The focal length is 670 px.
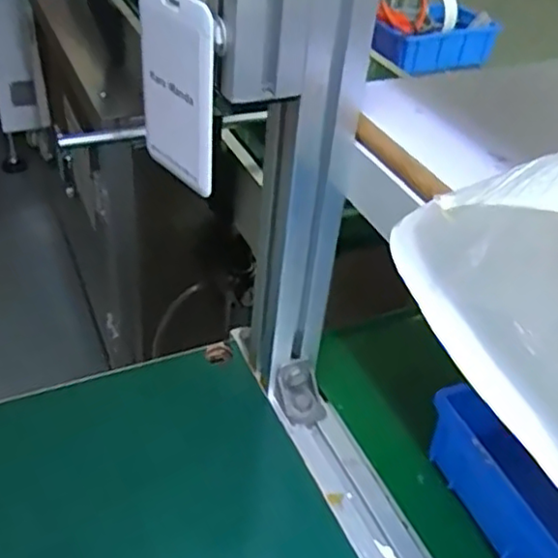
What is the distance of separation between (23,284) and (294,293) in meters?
1.403

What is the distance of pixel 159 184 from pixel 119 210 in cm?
11.4

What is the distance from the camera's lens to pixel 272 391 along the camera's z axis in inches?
20.44

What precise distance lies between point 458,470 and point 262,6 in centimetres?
32.5

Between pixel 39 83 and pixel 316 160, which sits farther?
pixel 39 83

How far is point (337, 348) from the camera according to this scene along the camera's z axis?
0.641 meters

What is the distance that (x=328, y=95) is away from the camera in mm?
376

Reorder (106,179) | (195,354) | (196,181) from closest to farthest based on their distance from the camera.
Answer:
1. (196,181)
2. (195,354)
3. (106,179)

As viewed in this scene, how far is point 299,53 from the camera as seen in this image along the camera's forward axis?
0.348 metres

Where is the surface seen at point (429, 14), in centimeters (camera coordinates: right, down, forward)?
(24.1, -42.2, 107.5)

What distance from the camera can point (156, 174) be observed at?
99.1 cm

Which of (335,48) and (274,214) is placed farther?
(274,214)

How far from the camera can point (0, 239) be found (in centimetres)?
168.2

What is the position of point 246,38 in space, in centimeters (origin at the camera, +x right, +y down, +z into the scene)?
(-1.6, -12.0, 33.2)

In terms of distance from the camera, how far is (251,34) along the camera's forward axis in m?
0.331

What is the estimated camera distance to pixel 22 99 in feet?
6.120

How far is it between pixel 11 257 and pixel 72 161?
1.916ft

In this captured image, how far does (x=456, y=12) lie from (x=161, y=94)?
2.722 ft

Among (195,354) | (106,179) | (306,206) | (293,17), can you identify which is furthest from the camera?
(106,179)

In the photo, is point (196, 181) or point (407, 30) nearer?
point (196, 181)

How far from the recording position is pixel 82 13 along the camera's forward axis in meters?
0.993

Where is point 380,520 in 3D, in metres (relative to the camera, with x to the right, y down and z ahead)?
(0.069, 0.164, 0.456)

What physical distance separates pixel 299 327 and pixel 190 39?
230 millimetres
